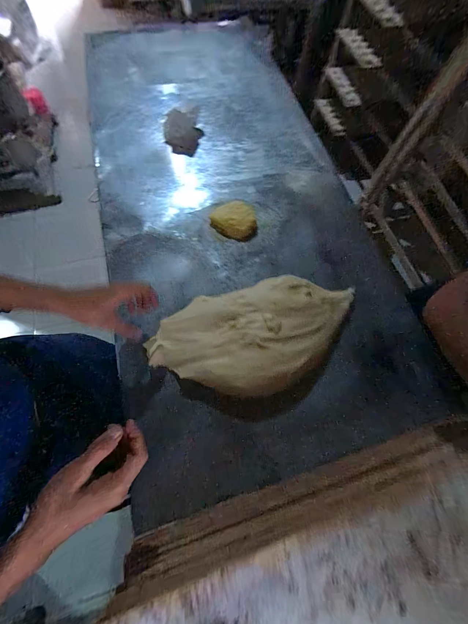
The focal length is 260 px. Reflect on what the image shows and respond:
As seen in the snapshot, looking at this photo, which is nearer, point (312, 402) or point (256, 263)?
point (312, 402)

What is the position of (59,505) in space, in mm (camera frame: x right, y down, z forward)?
(-175, 193, 258)

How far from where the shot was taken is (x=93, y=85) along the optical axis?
85.5cm

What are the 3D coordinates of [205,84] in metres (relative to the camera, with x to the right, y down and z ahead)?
(-0.091, -0.737, 0.837)

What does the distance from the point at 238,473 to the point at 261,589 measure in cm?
15.4

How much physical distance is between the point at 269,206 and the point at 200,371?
446 mm

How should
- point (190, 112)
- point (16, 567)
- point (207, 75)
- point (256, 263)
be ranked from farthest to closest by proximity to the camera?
point (207, 75) → point (190, 112) → point (256, 263) → point (16, 567)

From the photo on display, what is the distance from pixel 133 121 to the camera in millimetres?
756

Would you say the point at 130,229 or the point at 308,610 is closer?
the point at 308,610

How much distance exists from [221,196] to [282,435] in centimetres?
55.8

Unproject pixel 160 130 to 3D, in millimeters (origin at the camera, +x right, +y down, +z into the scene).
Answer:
(-208, -515, 732)

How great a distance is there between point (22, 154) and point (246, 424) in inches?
84.33

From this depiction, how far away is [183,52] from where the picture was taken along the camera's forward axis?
35.60 inches

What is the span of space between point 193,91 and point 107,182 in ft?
1.47

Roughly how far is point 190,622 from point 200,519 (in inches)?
4.53

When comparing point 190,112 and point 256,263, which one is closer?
point 256,263

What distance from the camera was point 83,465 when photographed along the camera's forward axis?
10.98 inches

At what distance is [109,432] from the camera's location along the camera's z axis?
11.88 inches

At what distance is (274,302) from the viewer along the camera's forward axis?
0.51 metres

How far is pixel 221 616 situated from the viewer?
0.24 m

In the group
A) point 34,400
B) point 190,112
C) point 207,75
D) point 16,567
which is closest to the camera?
point 16,567

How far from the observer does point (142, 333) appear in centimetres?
49.4

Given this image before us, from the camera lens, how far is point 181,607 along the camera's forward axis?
0.811ft
